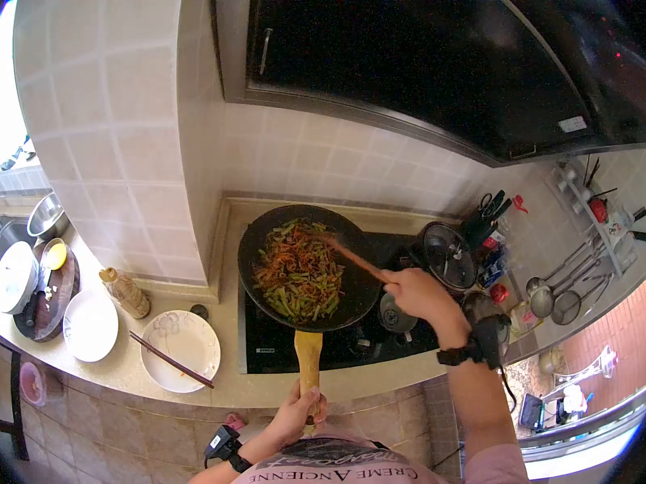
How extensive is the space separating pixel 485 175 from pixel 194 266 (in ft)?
3.14

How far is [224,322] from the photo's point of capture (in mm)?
548

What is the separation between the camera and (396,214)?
2.899ft

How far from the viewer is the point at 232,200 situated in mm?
707

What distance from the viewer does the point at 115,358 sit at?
38.2 centimetres

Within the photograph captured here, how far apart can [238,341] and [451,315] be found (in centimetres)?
45.9

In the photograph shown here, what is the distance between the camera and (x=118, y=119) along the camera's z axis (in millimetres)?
187

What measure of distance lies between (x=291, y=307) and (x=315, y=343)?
0.363 ft

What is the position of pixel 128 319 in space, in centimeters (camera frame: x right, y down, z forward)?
(-47.6, 19.7, 45.4)

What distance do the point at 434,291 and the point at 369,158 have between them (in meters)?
0.50

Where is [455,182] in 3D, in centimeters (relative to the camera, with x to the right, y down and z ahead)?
(49.3, -21.7, 81.0)

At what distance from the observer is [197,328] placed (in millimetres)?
495

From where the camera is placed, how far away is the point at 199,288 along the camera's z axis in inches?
20.50

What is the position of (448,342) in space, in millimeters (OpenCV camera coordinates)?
(171, 136, 286)

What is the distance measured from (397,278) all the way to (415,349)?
393 millimetres

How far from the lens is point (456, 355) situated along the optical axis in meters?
0.27

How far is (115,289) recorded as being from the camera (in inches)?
14.15

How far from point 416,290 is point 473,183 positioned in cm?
70.2
